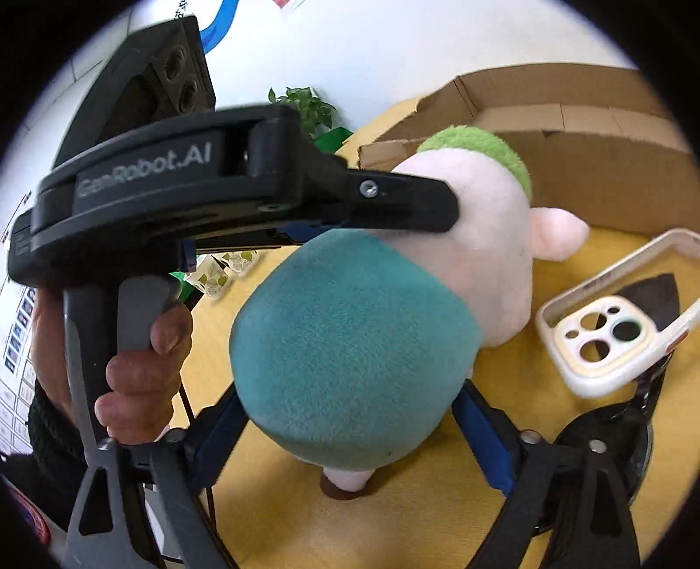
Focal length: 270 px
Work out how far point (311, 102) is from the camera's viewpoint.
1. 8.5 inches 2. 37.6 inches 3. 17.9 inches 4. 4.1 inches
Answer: 2
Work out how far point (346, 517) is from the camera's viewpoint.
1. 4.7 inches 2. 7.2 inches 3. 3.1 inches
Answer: 1
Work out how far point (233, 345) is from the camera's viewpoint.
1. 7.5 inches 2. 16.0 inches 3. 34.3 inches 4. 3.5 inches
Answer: 4
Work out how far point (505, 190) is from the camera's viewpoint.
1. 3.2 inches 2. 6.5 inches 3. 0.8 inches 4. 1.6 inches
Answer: 1
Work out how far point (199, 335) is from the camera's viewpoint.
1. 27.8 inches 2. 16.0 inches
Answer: 2
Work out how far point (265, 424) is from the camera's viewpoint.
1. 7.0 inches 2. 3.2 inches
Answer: 2
